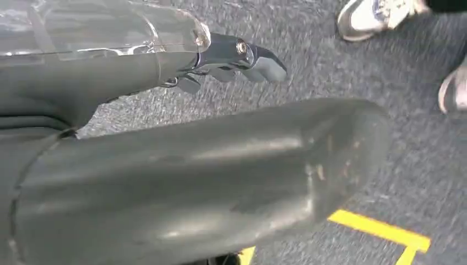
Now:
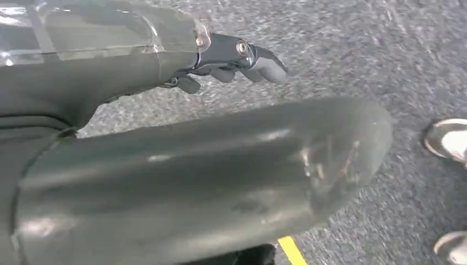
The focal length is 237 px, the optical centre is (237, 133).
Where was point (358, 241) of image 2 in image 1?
out of view
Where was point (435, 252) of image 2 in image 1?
out of view
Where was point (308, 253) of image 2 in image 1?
out of view
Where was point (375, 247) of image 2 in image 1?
out of view
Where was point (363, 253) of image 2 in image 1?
out of view
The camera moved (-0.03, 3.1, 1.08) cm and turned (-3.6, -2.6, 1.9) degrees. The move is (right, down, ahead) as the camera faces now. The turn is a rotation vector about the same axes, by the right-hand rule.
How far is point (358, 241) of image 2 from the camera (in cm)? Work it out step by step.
Match in image 1: out of view, so can't triangulate
Estimated depth: about 64.2 cm
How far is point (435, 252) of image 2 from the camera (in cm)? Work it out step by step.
Match in image 1: out of view, so can't triangulate
Estimated depth: about 63.2 cm
